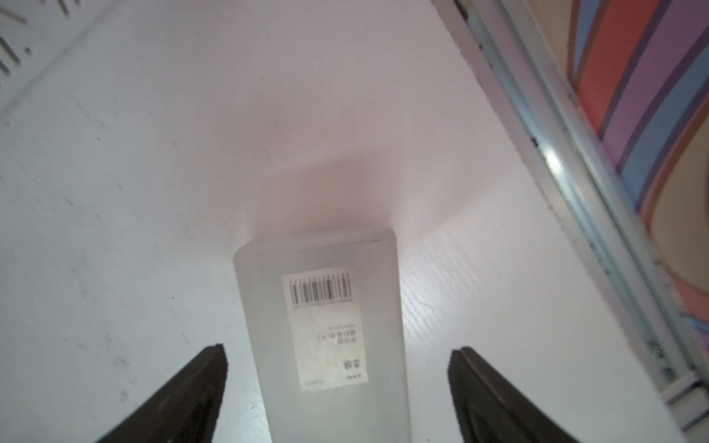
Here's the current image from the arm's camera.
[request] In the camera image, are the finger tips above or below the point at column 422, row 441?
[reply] The finger tips appear above the point at column 422, row 441 in the camera image.
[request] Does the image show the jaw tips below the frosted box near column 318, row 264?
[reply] Yes.
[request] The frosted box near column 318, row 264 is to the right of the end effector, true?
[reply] no
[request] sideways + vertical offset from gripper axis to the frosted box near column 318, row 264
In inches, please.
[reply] Go 0.5 in to the left and 0.9 in up.
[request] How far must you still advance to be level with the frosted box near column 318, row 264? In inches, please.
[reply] About 1.1 in, forward only.
